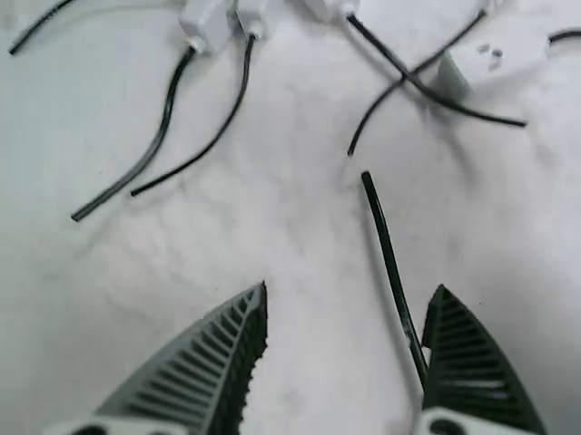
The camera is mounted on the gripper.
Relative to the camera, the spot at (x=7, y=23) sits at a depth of 297 mm.
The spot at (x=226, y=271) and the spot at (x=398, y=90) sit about 144 mm from each other.
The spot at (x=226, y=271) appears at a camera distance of 224 mm.
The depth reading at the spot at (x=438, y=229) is 215 mm.
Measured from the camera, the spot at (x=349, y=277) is 215 mm away.
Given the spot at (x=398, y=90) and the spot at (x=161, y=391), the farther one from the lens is the spot at (x=398, y=90).
